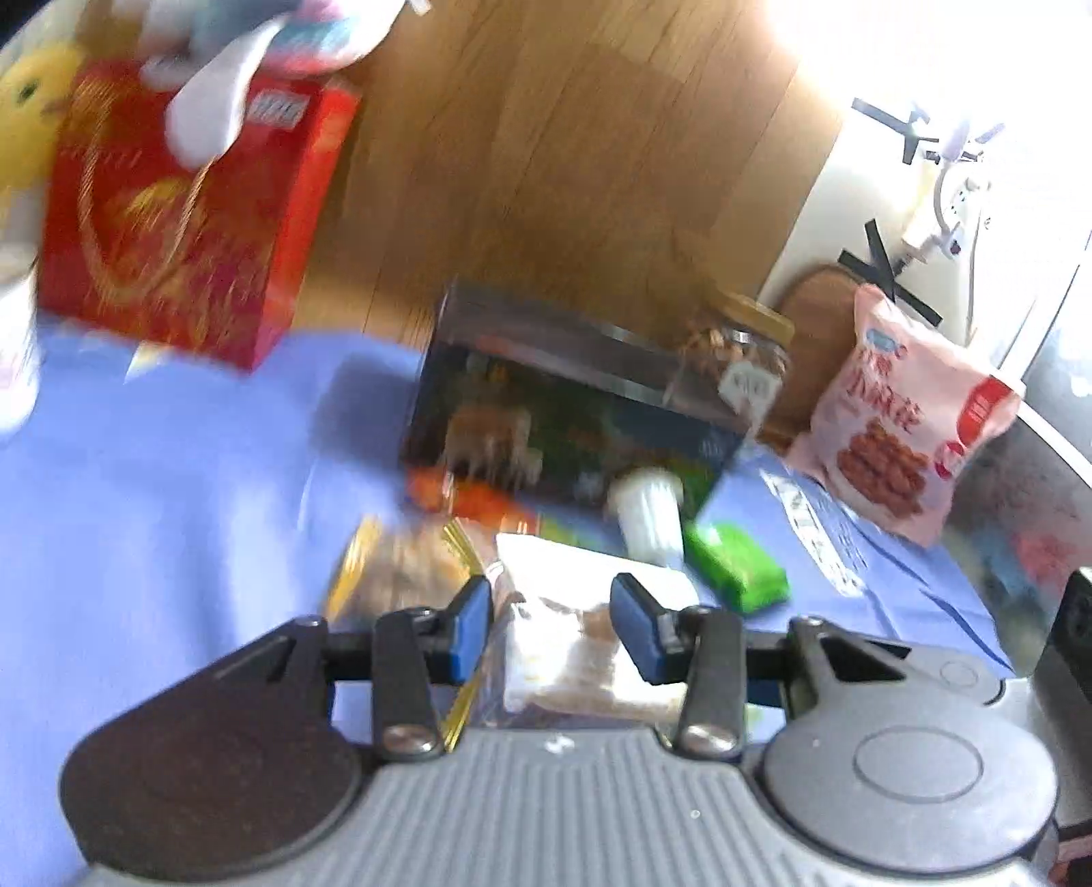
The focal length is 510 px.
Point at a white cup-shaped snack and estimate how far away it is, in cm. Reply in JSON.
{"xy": [649, 512], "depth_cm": 27.4}
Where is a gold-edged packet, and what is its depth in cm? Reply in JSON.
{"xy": [390, 567], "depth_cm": 19.0}
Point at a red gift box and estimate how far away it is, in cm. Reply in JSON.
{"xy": [185, 219], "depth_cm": 21.8}
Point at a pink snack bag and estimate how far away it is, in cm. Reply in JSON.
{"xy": [901, 417], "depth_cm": 43.4}
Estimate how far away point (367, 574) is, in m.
0.19
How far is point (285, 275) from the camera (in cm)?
29.1
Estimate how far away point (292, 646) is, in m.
0.08
